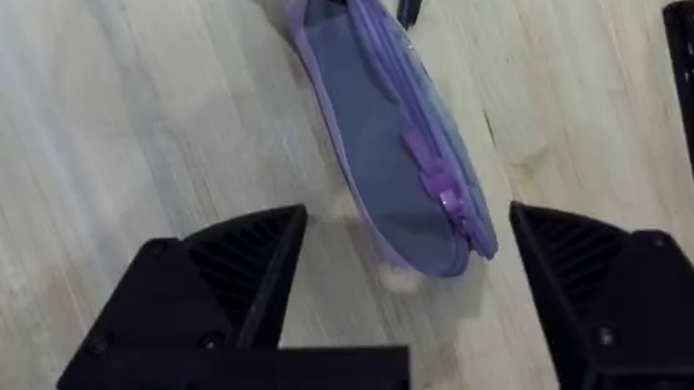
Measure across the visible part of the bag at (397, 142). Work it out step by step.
True span ≈ 17.4 cm
Edge pixels: (342, 5), (451, 276)
Apparent span = √((451 − 342)² + (276 − 5)²) = 292 px
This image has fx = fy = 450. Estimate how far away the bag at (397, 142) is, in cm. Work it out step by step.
Distance from the camera = focal length × true span / apparent span = 450 × 17.4 / 292 = 26.8 cm
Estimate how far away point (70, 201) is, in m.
0.301
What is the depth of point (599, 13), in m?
0.398
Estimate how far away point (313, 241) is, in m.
0.337
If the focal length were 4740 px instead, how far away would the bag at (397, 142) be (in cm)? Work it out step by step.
Distance from the camera = focal length × true span / apparent span = 4740 × 17.4 / 292 = 282.5 cm
